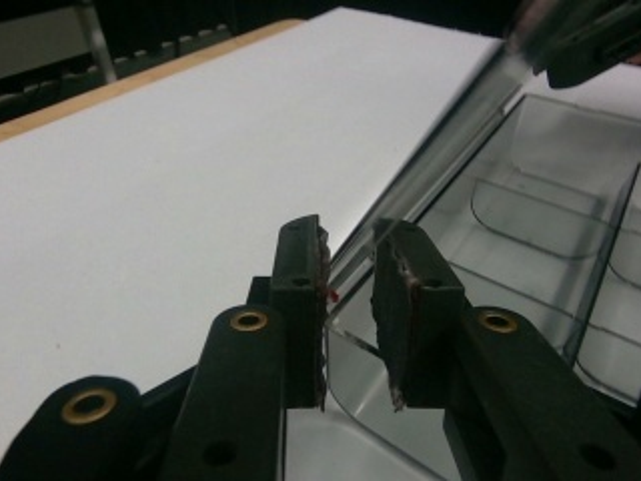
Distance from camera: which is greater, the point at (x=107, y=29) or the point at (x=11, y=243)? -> The point at (x=107, y=29).
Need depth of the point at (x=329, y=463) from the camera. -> 0.137m.
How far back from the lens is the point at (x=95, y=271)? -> 0.198m.
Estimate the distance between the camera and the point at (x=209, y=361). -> 0.060m.
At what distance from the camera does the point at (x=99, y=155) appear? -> 0.275m.
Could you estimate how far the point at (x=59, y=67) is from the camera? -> 1.721m.
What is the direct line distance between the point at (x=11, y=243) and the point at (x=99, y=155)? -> 0.084m.
